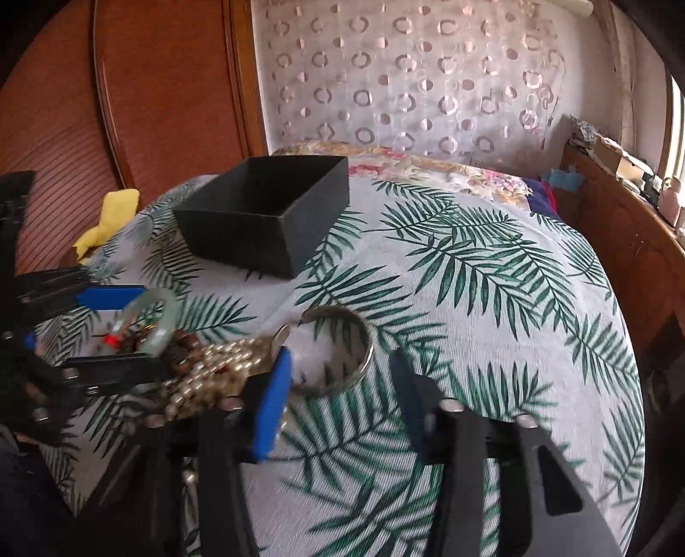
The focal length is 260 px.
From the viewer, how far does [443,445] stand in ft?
0.20

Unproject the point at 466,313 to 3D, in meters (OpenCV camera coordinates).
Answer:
(0.086, 0.017, 0.168)

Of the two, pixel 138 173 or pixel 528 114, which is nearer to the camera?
pixel 138 173

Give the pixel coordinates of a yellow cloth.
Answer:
(107, 219)

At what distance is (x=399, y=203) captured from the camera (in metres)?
0.28

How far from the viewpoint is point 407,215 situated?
0.849 feet

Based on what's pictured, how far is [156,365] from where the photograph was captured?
4.11 inches

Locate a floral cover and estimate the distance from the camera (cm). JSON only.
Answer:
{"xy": [407, 165], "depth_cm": 113.4}

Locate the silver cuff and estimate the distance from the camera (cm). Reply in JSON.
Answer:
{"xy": [338, 356], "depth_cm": 15.4}

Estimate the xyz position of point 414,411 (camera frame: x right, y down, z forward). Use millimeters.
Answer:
(24, 41, 79)

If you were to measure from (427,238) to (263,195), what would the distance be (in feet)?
0.63

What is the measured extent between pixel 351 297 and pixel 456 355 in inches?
3.24

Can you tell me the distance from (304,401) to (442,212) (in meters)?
0.23

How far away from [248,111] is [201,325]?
4.696ft

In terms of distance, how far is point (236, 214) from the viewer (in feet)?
0.56

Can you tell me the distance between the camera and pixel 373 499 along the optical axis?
0.312 ft

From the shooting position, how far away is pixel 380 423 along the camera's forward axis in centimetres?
12.3

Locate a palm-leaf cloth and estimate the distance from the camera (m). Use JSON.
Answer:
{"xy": [471, 279], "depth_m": 0.190}

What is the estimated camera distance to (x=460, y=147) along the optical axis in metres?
1.63

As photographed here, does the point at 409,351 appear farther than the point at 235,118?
No

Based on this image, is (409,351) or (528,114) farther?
(528,114)
